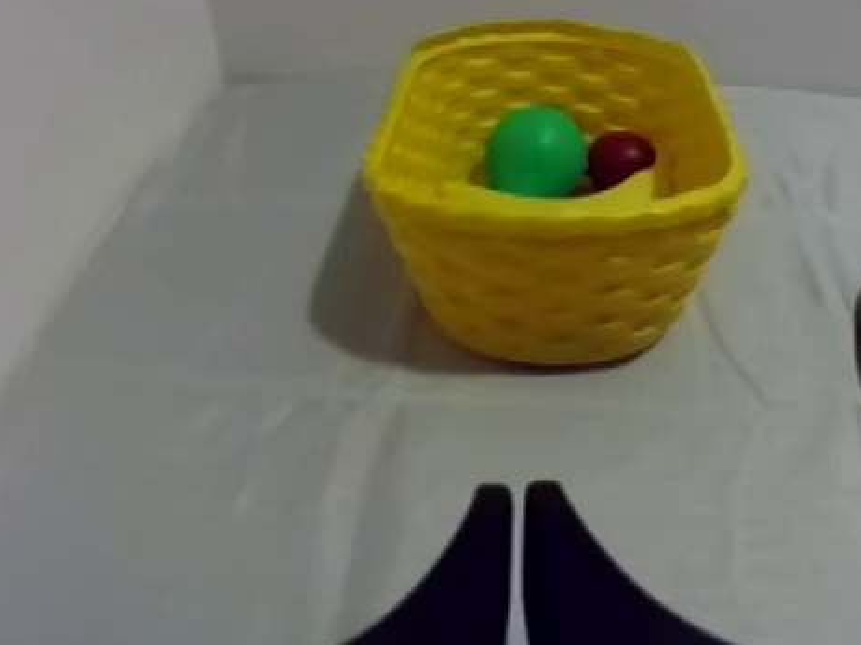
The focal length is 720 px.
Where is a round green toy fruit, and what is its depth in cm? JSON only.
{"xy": [534, 149], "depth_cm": 45.2}
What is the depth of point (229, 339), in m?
0.412
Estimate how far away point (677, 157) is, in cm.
42.9
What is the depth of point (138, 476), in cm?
34.0
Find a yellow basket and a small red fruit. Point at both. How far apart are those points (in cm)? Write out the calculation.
Yellow basket: pixel (555, 272), depth ~ 32.4 cm
Small red fruit: pixel (622, 153), depth ~ 46.4 cm
Gap across the image ~ 10.5 cm
Depth gap = 46.4 - 32.4 = 14.0 cm
Total distance = sqrt(gap across the image**2 + depth gap**2) = sqrt(10.5**2 + 14.0**2) = 17.5 cm
